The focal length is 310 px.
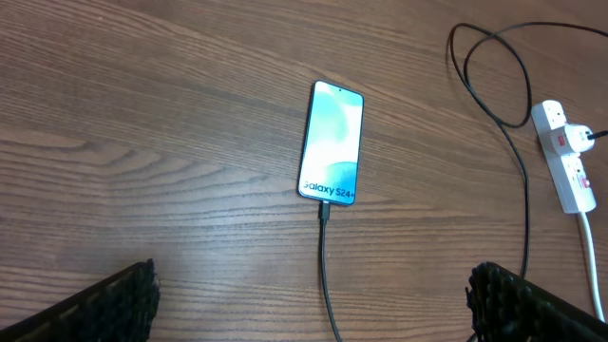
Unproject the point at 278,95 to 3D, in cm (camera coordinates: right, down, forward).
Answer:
(-3.2, -9.6, 38.9)

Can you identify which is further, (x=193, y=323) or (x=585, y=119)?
(x=585, y=119)

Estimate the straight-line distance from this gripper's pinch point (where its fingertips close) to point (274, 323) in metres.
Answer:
0.265

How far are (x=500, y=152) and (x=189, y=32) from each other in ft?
1.671

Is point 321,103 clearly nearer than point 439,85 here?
Yes

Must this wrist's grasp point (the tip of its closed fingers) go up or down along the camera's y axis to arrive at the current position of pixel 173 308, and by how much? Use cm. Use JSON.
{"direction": "down", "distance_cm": 9.8}

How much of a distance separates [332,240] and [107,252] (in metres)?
0.233

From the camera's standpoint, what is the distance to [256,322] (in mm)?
319

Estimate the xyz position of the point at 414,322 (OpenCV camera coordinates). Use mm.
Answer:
(138, 190, 385)

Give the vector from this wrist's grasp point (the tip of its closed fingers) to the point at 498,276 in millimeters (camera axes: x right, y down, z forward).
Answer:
(54, -5, -11)

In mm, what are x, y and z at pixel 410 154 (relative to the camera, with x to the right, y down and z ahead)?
(153, -25, 446)

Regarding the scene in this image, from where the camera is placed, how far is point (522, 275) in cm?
46.9

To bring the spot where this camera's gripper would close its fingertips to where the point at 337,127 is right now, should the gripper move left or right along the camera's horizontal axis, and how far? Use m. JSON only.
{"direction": "right", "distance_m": 0.044}

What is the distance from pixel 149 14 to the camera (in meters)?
0.353

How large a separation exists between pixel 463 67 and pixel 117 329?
60.0 centimetres

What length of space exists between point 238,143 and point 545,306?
321 millimetres

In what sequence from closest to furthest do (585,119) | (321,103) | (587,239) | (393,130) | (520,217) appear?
(321,103), (393,130), (520,217), (587,239), (585,119)

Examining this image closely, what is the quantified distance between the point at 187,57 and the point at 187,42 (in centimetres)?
2.0

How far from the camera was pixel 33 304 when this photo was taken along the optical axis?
260 mm

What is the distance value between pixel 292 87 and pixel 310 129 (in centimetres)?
6.2

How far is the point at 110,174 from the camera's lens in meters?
0.302

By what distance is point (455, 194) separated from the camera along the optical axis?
0.459 metres

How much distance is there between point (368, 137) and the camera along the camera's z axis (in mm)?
425

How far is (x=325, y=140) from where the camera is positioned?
39.0 cm

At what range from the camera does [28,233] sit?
0.269m

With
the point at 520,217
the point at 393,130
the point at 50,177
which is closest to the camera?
the point at 50,177

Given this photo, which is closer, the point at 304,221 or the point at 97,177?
the point at 97,177
